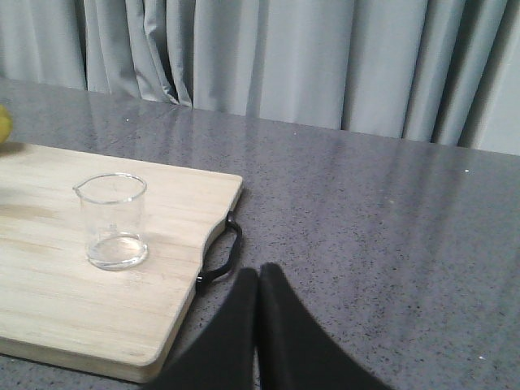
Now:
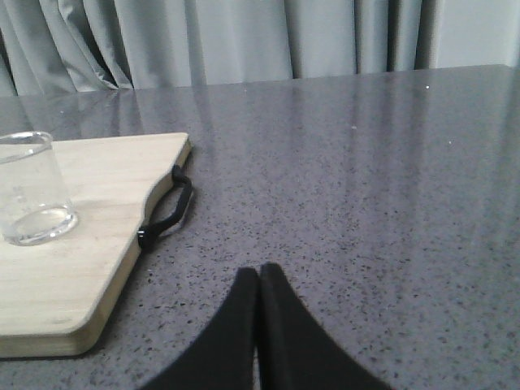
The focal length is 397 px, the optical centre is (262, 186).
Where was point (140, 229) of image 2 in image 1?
[199, 275]
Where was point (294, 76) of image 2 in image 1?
[342, 127]
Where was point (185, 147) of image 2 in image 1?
[239, 191]
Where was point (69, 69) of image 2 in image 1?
[138, 76]
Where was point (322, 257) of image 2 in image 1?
[347, 337]
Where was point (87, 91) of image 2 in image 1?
[150, 100]
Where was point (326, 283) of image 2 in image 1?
hidden
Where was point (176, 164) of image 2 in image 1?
[230, 210]
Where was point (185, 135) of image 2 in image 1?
[240, 178]
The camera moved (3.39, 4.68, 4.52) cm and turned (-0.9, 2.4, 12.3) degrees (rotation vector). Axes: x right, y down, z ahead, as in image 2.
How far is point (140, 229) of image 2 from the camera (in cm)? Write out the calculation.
Match in image 1: (199, 275)
Lens distortion: small
With the camera's turn undone = (199, 275) rotated by (0.9, -2.4, -12.3) degrees = (202, 282)
Parallax in x = 202 − 140 = 62 px
Pixels from centre = 202 − 262 = -60 px
Depth = (focal length × move right − pixels from centre × move ahead) / parallax = (397 × 3.39 − (-60) × 4.52) / 62 = (1345.83 − (-271.2)) / 62 = 1617.03 / 62 = 26.1 cm
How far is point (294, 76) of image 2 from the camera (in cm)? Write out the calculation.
Match in image 1: (342, 127)
Lens distortion: small
With the camera's turn undone = (342, 127) rotated by (0.9, -2.4, -12.3) degrees = (310, 107)
Parallax in y = 107 − 76 = 31 px
Pixels from centre = 107 − 186 = -79 px
Depth = (focal length × move down − pixels from centre × move ahead) / parallax = (397 × 4.68 − (-79) × 4.52) / 31 = (1857.96 − (-357.08)) / 31 = 2215.04 / 31 = 71.5 cm
